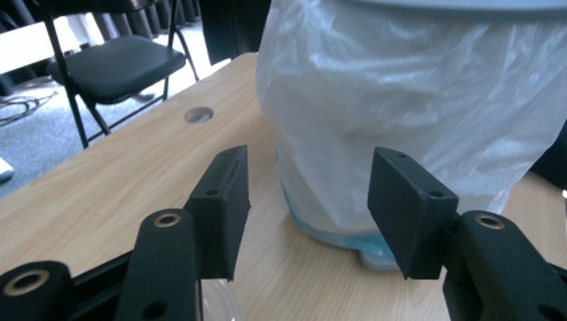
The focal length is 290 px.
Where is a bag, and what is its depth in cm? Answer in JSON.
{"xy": [413, 100], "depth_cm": 15.9}
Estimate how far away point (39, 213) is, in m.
0.35
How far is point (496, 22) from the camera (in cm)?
13.3
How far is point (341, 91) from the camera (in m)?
0.16
